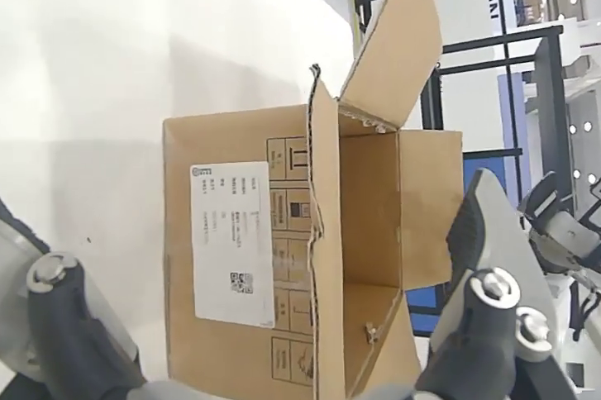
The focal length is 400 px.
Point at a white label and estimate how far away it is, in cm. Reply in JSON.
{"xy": [228, 194], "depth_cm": 29.3}
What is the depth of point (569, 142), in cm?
101.1
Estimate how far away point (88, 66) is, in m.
0.28
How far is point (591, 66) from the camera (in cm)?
484.9
